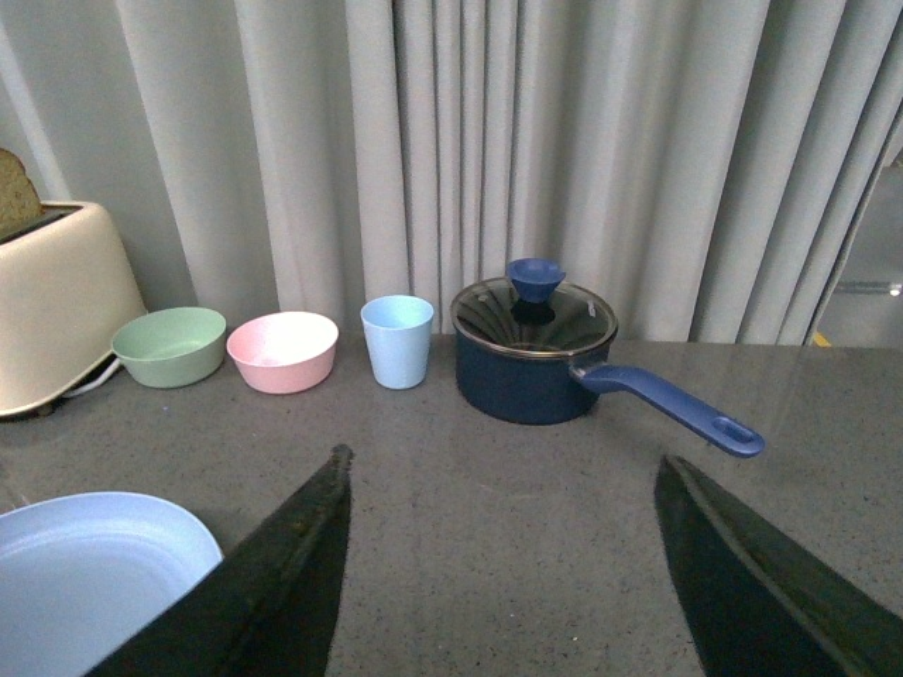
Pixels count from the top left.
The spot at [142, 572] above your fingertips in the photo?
no
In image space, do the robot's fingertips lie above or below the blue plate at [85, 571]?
above
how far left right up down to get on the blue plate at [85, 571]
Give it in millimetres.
261 mm left and 257 mm down
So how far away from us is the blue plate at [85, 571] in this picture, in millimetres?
383 mm
